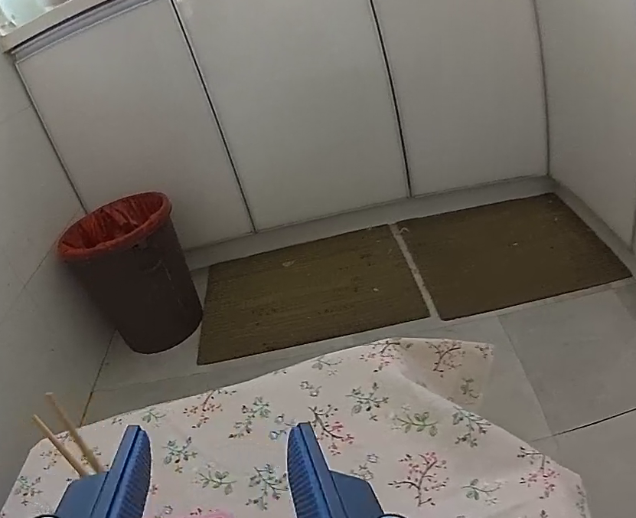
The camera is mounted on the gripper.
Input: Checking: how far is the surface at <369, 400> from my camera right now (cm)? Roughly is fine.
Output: 46cm
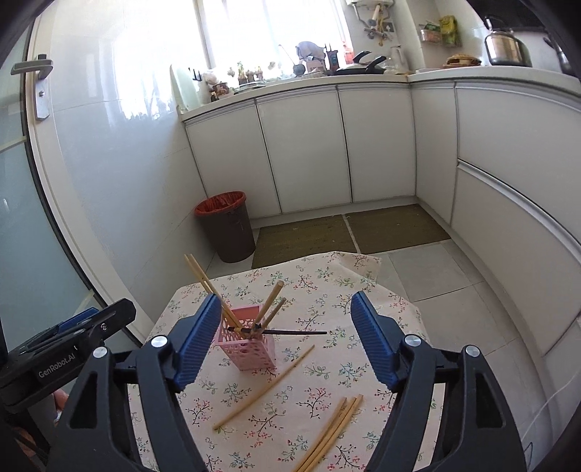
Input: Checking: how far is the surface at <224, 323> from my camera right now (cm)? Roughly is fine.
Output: 35cm
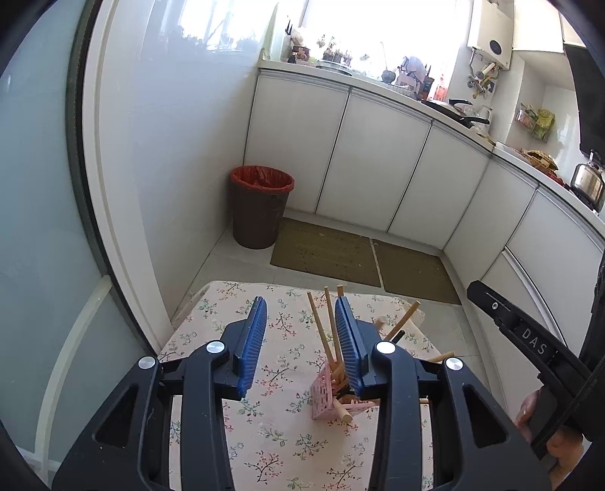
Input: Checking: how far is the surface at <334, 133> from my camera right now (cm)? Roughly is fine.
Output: 92cm
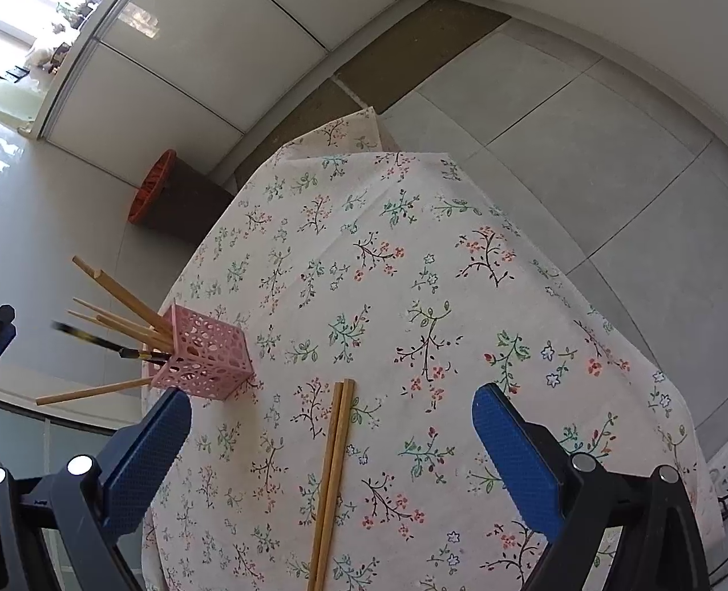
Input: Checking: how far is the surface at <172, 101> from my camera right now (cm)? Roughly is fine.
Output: 86cm
